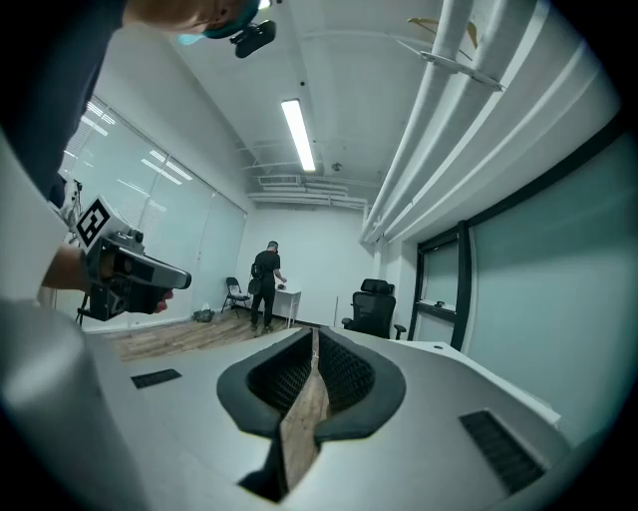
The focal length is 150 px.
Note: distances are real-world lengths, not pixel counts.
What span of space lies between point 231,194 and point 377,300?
3384 mm

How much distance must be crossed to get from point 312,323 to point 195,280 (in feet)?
8.189

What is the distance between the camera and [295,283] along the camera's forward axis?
336.7 centimetres

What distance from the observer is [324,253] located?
135.25 inches

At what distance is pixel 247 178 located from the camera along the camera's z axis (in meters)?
3.305

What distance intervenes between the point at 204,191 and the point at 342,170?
2.727 metres

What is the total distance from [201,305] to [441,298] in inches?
149.49

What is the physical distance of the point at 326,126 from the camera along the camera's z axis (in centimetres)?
198.3

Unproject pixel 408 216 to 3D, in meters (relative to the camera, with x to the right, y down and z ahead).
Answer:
(1.187, -0.485, 1.789)

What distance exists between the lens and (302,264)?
3.426 metres

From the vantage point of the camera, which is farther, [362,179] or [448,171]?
[362,179]

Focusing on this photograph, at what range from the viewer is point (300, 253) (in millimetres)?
3477

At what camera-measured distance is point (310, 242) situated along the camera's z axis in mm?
3506

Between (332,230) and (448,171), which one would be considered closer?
(448,171)

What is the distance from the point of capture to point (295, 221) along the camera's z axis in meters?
3.633

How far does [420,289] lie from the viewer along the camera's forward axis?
6.275 feet

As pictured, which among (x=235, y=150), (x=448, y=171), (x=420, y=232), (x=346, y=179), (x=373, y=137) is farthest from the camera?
(x=346, y=179)

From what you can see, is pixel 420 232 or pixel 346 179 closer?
pixel 420 232

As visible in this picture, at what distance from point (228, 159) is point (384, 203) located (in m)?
3.053

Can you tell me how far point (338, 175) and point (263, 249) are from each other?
2.461 m

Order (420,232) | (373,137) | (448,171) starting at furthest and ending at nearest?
(373,137) > (420,232) > (448,171)

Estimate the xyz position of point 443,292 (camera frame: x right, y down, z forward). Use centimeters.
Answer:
(146.9, 47.3, 144.5)

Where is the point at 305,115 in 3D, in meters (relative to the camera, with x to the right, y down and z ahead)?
(-0.196, -2.132, 1.853)
